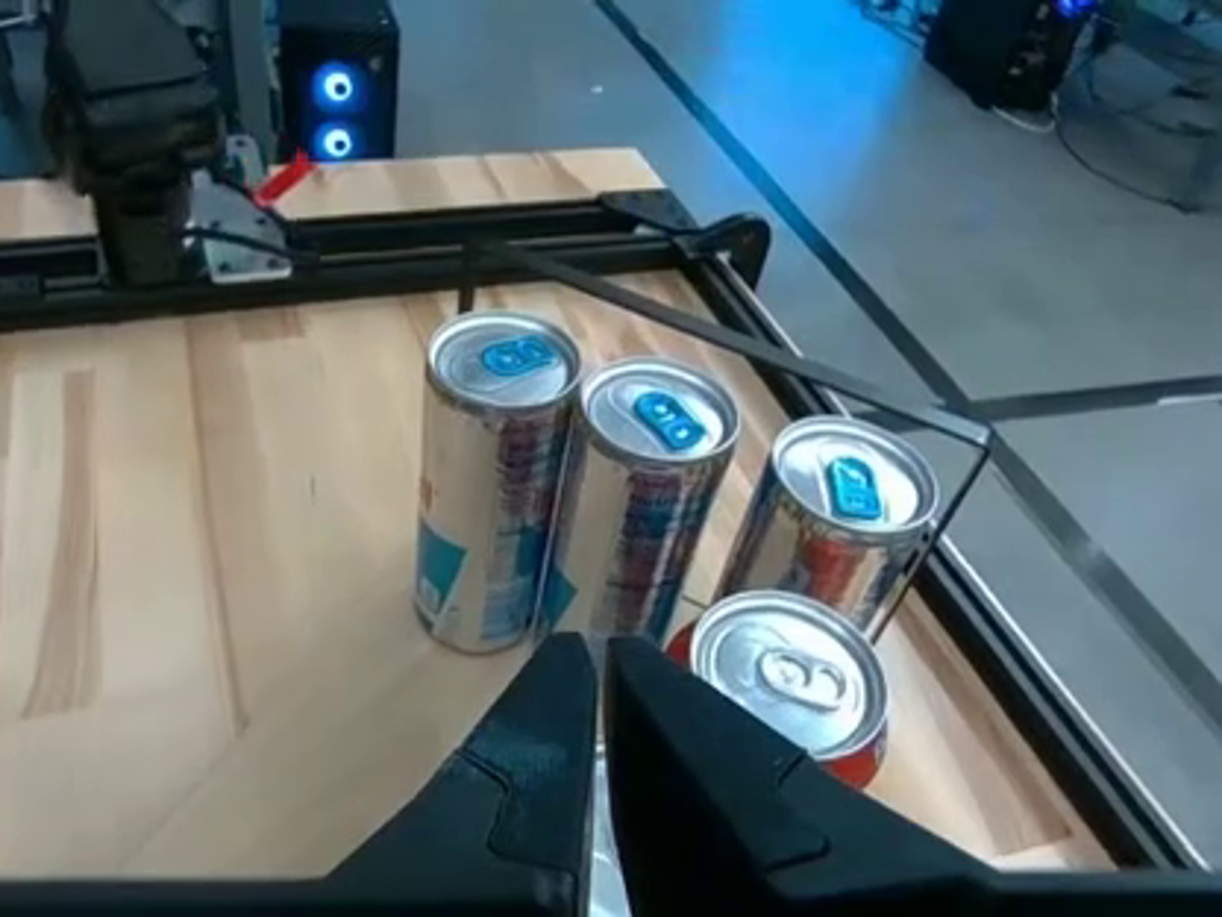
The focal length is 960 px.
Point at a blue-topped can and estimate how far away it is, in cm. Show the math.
Location: (841, 512)
Edge pixels: (756, 495), (918, 558)
Size in the image = √((918 − 756)² + (558 − 495)²) = 174 px
Actual size ≈ 5.3 cm
Depth = focal length × actual size / size in the image = 960 × 5.3 / 174 = 29.2 cm
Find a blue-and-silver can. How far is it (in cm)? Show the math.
Location: (503, 357)
Edge pixels: (420, 477), (561, 486)
Size in the image = √((561 − 420)² + (486 − 477)²) = 141 px
Actual size ≈ 5.0 cm
Depth = focal length × actual size / size in the image = 960 × 5.0 / 141 = 34.0 cm
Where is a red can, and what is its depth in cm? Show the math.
Location: (776, 648)
Edge pixels: (715, 606), (886, 731)
Size in the image = √((886 − 715)² + (731 − 606)²) = 212 px
Actual size ≈ 5.5 cm
Depth = focal length × actual size / size in the image = 960 × 5.5 / 212 = 24.9 cm
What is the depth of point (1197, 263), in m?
2.628
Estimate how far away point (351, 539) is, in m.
0.492
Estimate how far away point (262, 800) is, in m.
0.344
